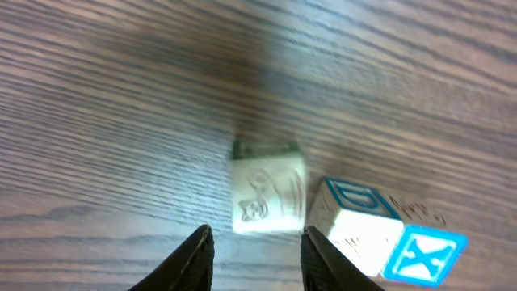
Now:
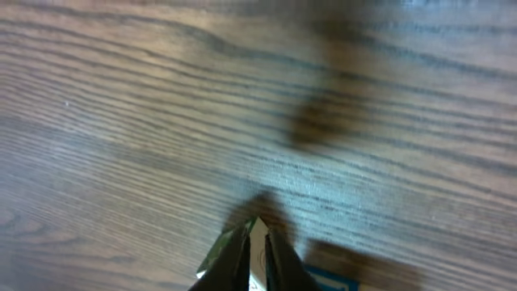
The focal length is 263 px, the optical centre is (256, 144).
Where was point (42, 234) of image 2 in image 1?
out of view
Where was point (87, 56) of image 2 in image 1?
out of view
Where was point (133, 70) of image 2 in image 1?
out of view
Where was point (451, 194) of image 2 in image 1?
[466, 82]
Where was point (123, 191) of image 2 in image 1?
[95, 100]
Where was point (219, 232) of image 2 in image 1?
[229, 148]
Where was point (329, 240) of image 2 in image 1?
[354, 143]
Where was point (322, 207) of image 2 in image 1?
[354, 103]
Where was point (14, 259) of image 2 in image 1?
out of view
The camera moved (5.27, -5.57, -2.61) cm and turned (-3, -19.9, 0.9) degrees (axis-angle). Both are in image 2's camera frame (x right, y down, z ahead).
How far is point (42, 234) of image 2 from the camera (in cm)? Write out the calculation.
Same point in image 1: out of view, so can't triangulate
Depth by eye ~ 21.3 cm
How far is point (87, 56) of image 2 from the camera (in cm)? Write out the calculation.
Same point in image 1: out of view, so can't triangulate
Depth by eye ~ 13.1 cm
